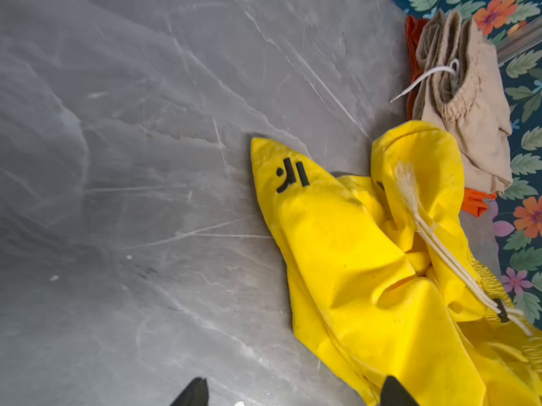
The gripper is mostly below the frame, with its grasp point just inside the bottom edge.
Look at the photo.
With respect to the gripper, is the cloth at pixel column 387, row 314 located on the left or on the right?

right

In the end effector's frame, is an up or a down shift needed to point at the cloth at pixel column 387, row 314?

Down

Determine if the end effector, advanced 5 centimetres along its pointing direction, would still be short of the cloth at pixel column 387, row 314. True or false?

True

